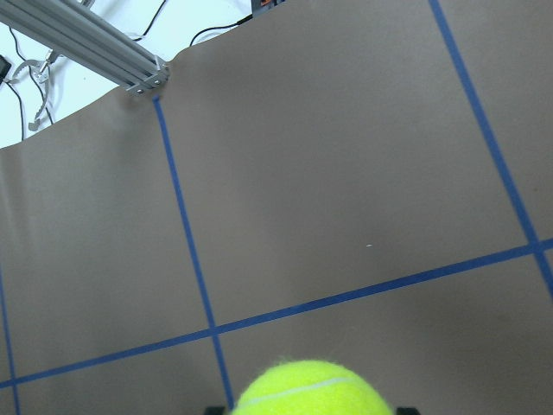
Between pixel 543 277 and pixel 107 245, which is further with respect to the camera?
pixel 107 245

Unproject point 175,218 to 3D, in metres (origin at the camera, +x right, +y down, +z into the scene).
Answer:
(-0.145, 0.018, 0.574)

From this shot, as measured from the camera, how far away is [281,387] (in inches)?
6.13

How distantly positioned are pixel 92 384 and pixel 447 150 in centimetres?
59.4

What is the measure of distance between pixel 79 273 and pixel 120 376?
0.567ft

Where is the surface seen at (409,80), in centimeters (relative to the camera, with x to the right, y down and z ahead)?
(15.7, -14.8, 47.1)

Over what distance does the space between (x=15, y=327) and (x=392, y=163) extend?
66.4 centimetres

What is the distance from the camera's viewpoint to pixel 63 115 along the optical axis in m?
0.828

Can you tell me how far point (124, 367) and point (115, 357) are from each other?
22 millimetres

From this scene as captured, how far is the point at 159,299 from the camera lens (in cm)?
57.0

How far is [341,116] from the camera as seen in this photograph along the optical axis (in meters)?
0.498

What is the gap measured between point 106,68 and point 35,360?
0.480m

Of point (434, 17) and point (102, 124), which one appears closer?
point (434, 17)

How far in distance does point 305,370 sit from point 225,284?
1.246 feet

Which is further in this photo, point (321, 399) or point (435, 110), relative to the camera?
point (435, 110)

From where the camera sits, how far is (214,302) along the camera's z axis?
1.761ft

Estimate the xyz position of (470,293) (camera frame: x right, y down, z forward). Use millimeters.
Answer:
(206, 93, 424)

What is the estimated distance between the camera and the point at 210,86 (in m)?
0.574

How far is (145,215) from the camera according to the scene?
595mm

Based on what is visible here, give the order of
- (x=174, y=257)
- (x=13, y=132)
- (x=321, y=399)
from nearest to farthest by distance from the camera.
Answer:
(x=321, y=399)
(x=174, y=257)
(x=13, y=132)

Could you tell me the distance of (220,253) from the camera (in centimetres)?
54.1

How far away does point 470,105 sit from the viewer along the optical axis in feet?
1.454

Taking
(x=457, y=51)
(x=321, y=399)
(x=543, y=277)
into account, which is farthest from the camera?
(x=457, y=51)
